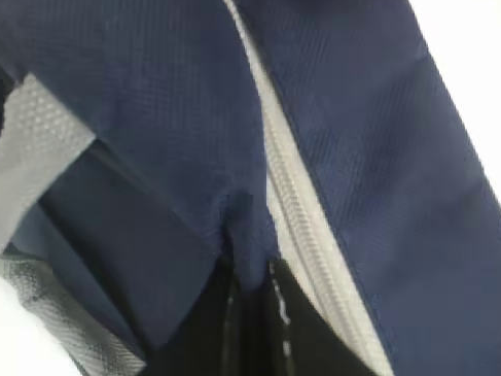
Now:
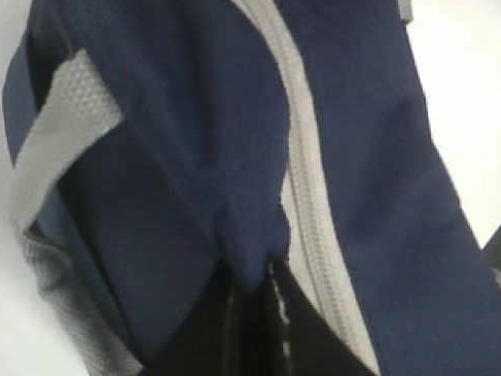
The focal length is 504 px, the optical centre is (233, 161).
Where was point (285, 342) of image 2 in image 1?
on the gripper
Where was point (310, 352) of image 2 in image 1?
on the gripper
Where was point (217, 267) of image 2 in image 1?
on the gripper
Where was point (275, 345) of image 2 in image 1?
on the gripper
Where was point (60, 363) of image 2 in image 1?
out of view
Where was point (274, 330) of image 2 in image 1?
on the gripper
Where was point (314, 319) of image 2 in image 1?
on the gripper
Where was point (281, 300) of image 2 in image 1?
on the gripper
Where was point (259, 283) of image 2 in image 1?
on the gripper
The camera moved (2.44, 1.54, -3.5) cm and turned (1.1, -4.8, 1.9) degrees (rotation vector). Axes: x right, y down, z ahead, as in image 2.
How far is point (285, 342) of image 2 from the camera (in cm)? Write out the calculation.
Match in image 1: it moves with the camera, so can't triangulate
Estimated depth: about 8.1 cm
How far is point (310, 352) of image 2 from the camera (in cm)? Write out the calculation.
Match in image 1: it moves with the camera, so can't triangulate
Estimated depth: about 7.8 cm
